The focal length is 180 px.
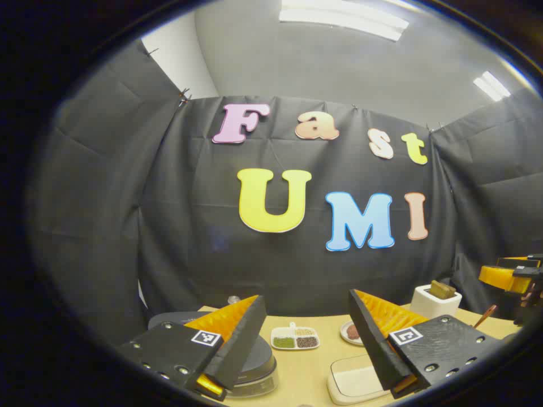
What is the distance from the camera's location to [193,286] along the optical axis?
2.410ft

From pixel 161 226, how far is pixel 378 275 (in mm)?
1135

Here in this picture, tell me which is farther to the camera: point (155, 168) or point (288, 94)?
point (288, 94)

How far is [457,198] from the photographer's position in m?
0.658

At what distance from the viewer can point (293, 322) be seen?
0.622m

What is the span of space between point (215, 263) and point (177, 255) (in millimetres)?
202

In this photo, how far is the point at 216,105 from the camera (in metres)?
1.019

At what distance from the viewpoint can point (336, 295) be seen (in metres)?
0.738

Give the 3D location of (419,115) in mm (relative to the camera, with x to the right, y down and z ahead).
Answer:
(2078, -1537, 1674)

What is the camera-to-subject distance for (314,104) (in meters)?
1.003

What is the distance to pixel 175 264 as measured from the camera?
0.746 metres

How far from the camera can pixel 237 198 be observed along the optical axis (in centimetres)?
85.8

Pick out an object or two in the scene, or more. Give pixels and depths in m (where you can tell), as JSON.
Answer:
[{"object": "white chopstick holder", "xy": [434, 302], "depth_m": 0.326}, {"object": "rice cooker", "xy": [260, 367]}]

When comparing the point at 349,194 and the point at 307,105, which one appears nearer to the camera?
the point at 349,194

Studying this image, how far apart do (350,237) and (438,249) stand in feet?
2.099

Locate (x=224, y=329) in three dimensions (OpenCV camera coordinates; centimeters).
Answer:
(-3.7, 9.2, 8.9)

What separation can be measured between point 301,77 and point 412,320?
2.662 meters

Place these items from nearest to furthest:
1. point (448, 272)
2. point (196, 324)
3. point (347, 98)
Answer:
point (196, 324) < point (448, 272) < point (347, 98)
